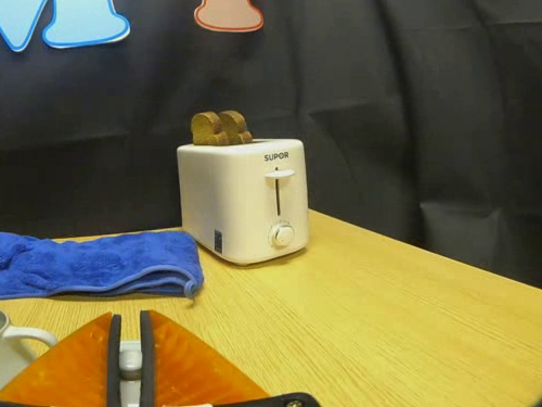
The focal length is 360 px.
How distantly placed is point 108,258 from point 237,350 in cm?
22.2

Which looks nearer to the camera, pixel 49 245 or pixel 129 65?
pixel 49 245

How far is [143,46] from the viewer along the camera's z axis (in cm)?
53.0

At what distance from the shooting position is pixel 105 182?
55.0 cm

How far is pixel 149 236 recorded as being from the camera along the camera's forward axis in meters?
0.453

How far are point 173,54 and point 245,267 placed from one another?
44.5 centimetres

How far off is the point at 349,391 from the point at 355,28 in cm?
72.1

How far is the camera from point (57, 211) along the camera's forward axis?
519 millimetres

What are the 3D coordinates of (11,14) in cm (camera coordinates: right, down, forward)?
(-42.3, -38.6, 38.8)

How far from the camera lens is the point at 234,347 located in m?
0.254

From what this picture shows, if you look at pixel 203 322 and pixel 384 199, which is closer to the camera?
pixel 203 322

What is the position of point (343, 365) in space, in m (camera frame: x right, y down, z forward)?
(0.065, 0.130, 0.226)

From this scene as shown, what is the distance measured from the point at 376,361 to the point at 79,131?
0.566 metres

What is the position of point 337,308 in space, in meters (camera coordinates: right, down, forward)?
(0.071, 0.110, 0.314)

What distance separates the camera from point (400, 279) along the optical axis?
0.362 metres

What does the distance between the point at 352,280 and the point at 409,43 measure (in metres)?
0.521

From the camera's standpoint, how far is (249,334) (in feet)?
0.899

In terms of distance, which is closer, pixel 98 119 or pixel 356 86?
pixel 98 119

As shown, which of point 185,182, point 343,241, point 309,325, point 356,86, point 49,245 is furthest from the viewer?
point 356,86

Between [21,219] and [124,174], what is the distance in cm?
21.5

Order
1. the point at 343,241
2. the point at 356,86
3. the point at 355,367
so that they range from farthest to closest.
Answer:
1. the point at 356,86
2. the point at 343,241
3. the point at 355,367

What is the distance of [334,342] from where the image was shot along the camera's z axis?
10.18 inches

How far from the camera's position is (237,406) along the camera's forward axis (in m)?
0.075
